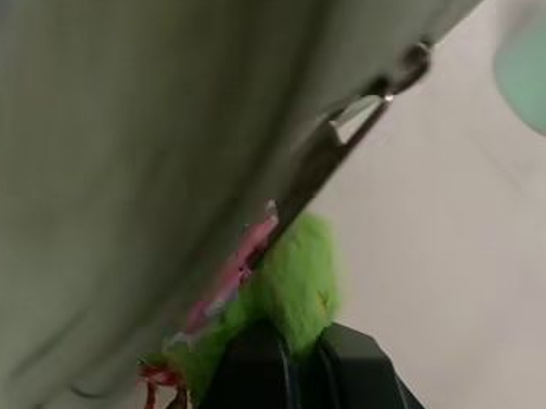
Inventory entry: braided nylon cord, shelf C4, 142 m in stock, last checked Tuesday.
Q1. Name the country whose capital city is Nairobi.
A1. Nairobi is the capital of Kenya.

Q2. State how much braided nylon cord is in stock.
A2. 142 m

Q3. Relative to the green plush keychain at (287, 284), how far back does the surface at (15, 401) sit in millimeters?
A3. 29mm farther.

Q4. Looking at this photo, what's the depth of the surface at (493, 71) in millimeters?
A4. Roughly 327mm from the viewpoint.

Q5. Could you estimate how far the surface at (284, 361) is from the camera in millimeters?
A5. Somewhere near 75mm.

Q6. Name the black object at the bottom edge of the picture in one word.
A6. Gripper

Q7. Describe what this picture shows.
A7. A black gripper is at a fuzzy bright green item beside a dark metallic clasp, with a large blurry grayish surface on the left and a pale background on the right.

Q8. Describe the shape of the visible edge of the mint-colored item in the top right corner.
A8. Its visible edge is rounded.

